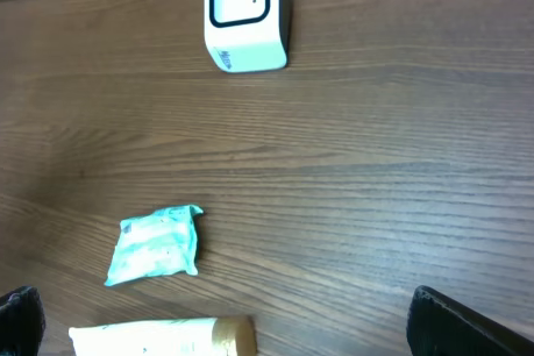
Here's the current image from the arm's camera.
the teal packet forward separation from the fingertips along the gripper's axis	27.2 centimeters.
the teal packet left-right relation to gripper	Left.
